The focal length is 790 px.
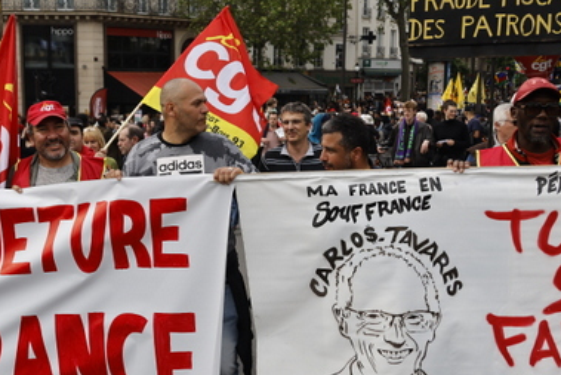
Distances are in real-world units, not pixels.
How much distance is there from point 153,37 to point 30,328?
39.5 m

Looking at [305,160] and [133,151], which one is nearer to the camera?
[133,151]

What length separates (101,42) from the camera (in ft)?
129

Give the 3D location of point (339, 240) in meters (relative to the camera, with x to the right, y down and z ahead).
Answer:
(0.25, 0.23, 3.50)

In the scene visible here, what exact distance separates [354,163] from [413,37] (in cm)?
276

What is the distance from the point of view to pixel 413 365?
11.3ft

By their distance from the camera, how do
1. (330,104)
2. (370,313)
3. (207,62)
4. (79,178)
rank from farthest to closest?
(330,104)
(207,62)
(79,178)
(370,313)

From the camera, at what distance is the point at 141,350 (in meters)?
3.63

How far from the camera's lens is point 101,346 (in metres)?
3.66

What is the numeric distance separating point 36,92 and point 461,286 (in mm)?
37571

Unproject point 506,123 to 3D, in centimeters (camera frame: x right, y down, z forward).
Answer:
(192, -54, 700)

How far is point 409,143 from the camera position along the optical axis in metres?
14.5

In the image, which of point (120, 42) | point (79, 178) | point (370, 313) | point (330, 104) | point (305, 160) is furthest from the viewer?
point (120, 42)

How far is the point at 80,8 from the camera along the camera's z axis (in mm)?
38747

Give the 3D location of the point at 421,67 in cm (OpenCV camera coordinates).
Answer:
(962, -827, 5627)

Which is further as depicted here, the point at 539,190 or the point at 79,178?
the point at 79,178

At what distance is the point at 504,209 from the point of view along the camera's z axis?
3.48 meters

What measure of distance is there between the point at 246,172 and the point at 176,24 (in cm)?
4030

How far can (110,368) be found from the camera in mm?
3650

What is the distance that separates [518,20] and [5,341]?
14.4 feet

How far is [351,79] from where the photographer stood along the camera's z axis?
54.4 m

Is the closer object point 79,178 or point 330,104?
point 79,178

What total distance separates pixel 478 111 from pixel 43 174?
765 inches
